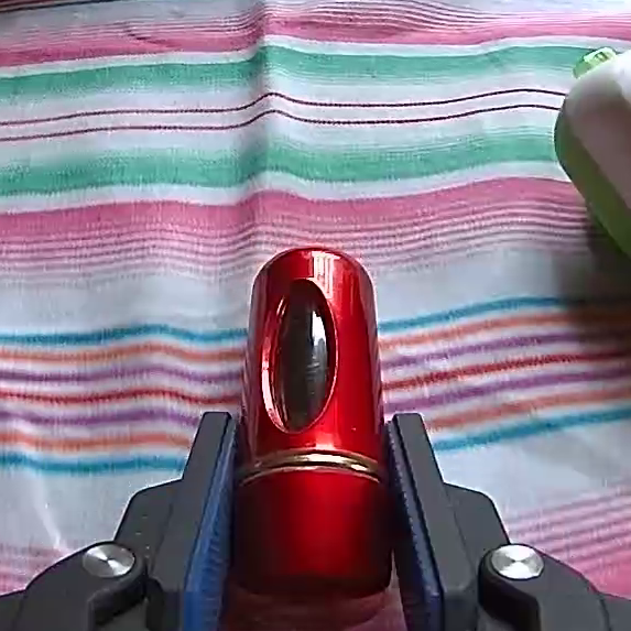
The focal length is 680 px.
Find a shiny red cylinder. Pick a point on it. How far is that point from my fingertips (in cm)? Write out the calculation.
Where the fingertips would meet: at (308, 428), depth ≈ 13.1 cm
Shiny red cylinder: at (309, 503), depth ≈ 9.8 cm
Forward = object depth - fingertip depth = 9.8 - 13.1 = -3.3 cm
Right of the fingertips ≈ 0.0 cm
Down from the fingertips ≈ 0.3 cm
Distance = √(forward² + right² + down²) = √((-3.3)² + 0.0² + 0.3²) = 3.3 cm
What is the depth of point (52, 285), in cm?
15.0
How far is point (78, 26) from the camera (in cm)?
22.3
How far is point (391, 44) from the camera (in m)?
0.215
